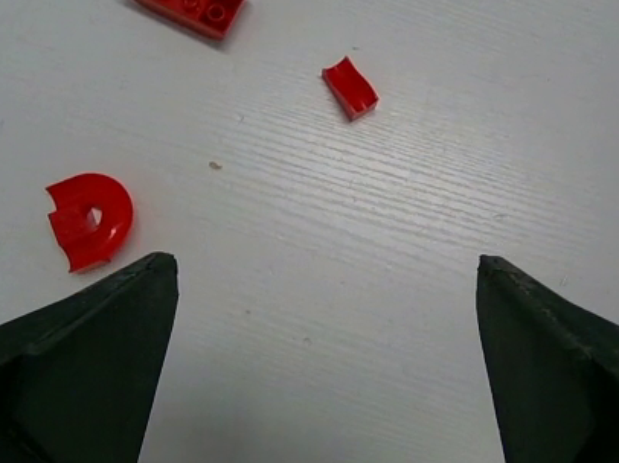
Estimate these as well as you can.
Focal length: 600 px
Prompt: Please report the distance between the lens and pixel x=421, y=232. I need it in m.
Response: ~0.322 metres

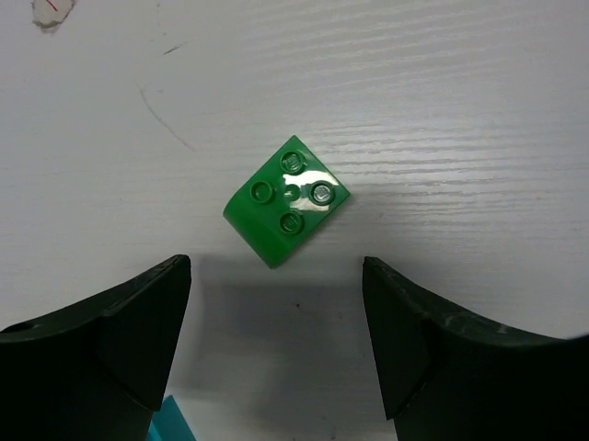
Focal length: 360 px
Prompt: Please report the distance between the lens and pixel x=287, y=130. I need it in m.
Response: ~0.157 metres

